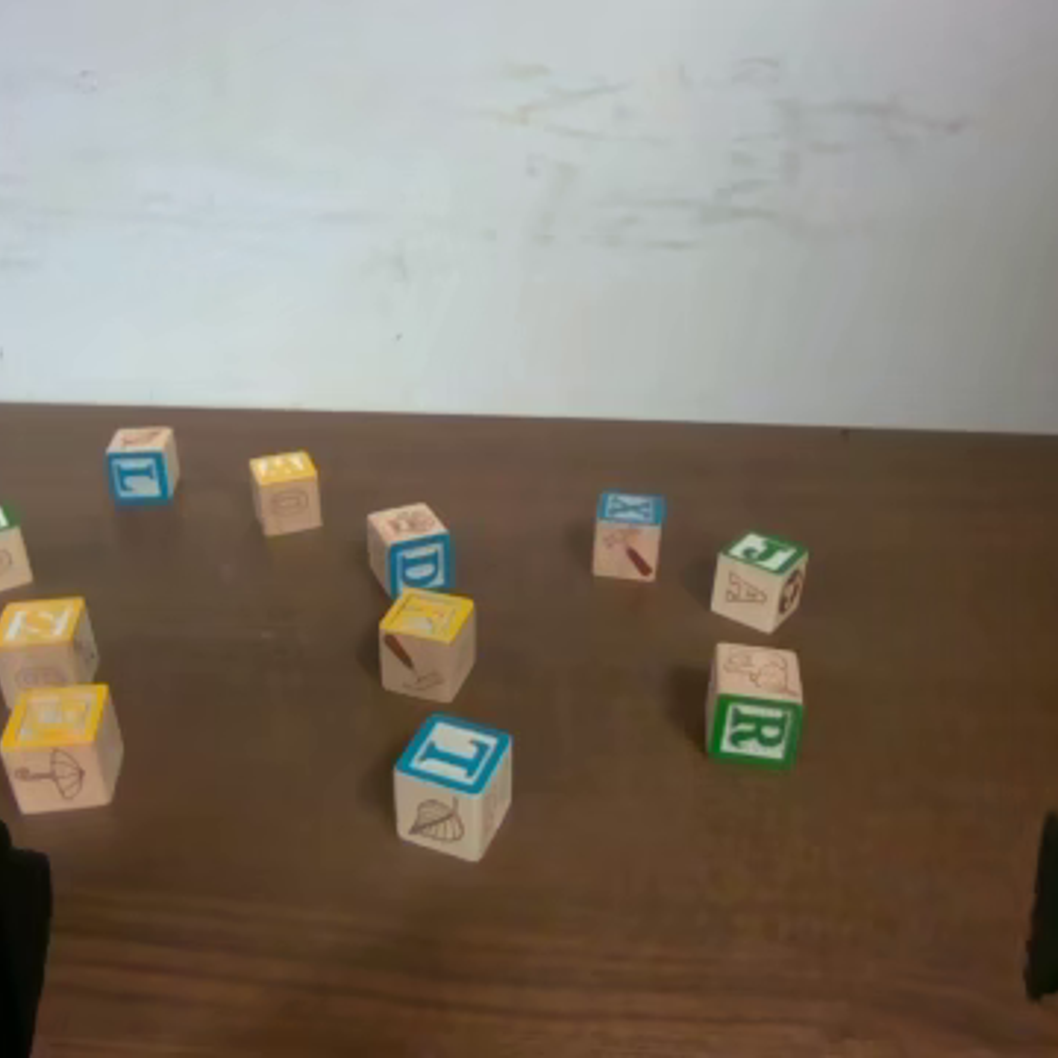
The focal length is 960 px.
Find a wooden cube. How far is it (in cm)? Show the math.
Location: (63, 745)
Edge pixels: (55, 690), (68, 809)
Span in the image = √((68 - 55)² + (809 - 690)²) = 120 px
Actual span ≈ 4.1 cm
Depth = focal length × actual span / span in the image = 960 × 4.1 / 120 = 32.8 cm
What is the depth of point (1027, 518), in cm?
52.0
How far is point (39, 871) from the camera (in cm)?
8.8
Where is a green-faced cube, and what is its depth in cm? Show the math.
Location: (753, 695)
Edge pixels: (749, 762), (762, 648)
Span in the image = √((762 - 749)² + (762 - 648)²) = 115 px
Actual span ≈ 4.2 cm
Depth = focal length × actual span / span in the image = 960 × 4.2 / 115 = 35.1 cm
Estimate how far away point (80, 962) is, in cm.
27.7
